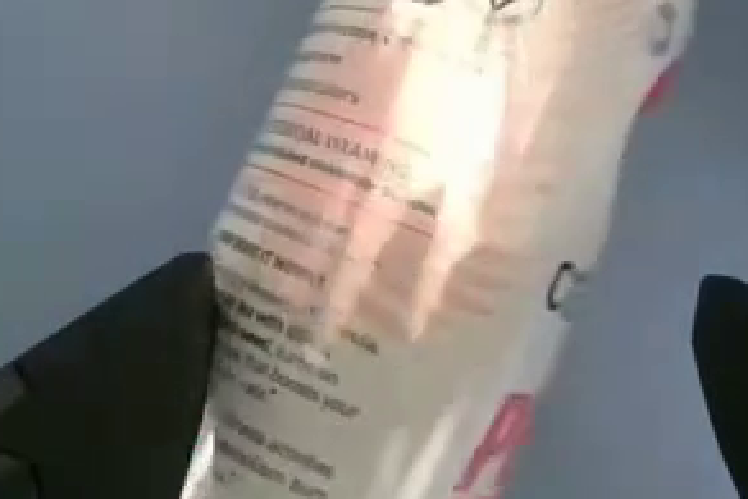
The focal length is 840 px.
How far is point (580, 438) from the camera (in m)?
0.16
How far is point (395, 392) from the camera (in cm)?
9.8
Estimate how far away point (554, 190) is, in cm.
10.2
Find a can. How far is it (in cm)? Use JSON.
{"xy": [408, 231], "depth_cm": 9.9}
